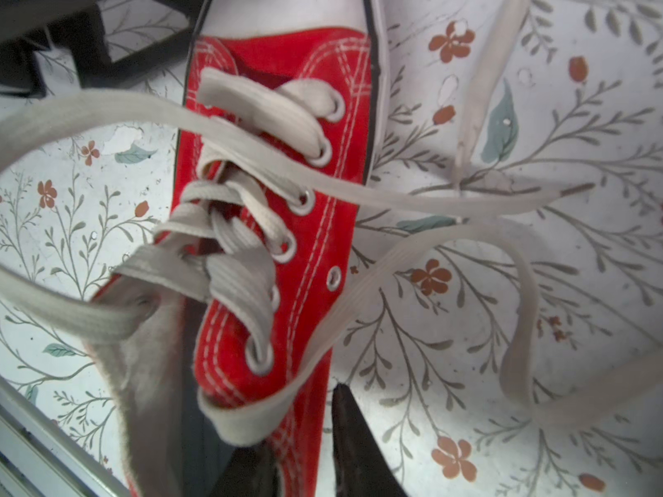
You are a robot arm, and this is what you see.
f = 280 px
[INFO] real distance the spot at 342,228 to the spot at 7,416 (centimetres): 28.4
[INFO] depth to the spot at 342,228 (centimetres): 9.1
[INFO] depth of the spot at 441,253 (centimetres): 12.8
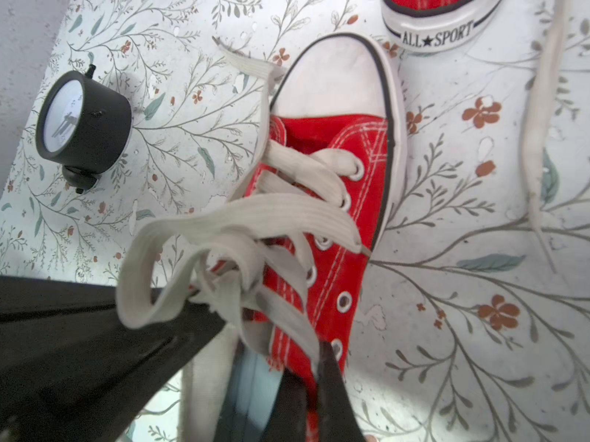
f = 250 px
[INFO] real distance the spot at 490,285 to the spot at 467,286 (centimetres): 1.0
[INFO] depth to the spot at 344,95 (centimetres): 12.4
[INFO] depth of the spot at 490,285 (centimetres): 11.5
